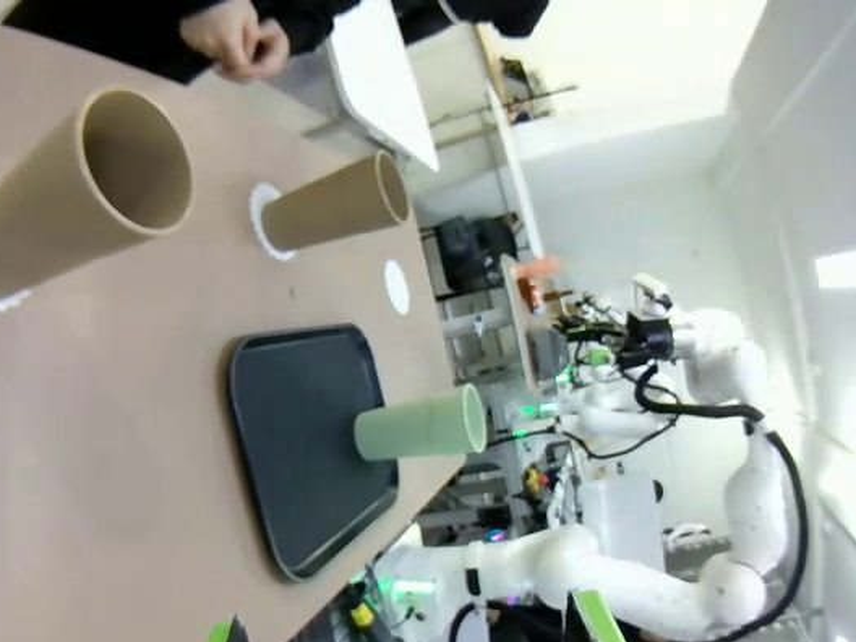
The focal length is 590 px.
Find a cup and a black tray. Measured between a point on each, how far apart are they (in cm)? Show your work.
Cup: at (88, 187), depth ≈ 23.8 cm
Black tray: at (300, 385), depth ≈ 67.9 cm
Offset across the image ≈ 9.3 cm
Depth offset = 67.9 − 23.8 = 44.1 cm
Distance = √(offset across the image² + depth offset²) = √(9.3² + 44.1²) = 45.1 cm
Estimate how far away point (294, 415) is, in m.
0.65
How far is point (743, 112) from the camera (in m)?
3.27
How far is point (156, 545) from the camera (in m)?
0.43
